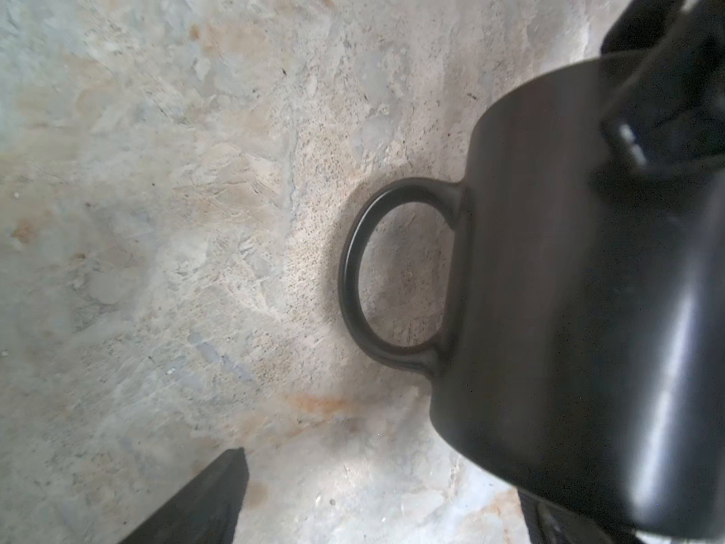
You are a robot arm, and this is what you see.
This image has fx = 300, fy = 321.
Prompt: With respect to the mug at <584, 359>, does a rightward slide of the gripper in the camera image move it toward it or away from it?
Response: Toward it.

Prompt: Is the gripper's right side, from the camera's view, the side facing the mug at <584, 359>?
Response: Yes.

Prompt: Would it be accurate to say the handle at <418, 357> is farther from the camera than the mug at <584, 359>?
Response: Yes.

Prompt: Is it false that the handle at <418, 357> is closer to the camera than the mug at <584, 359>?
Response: Yes.

